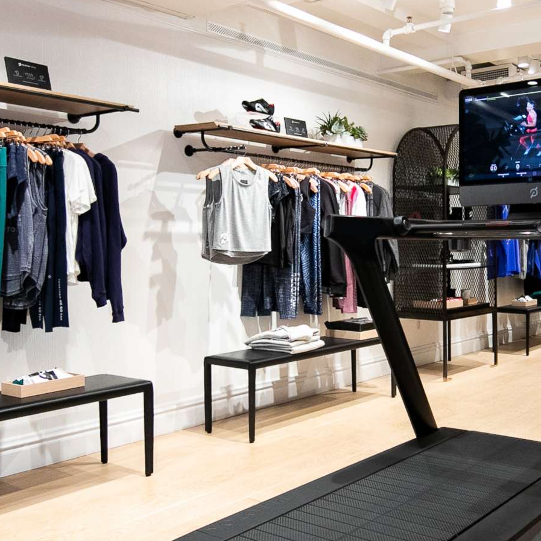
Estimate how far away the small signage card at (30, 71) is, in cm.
395.3
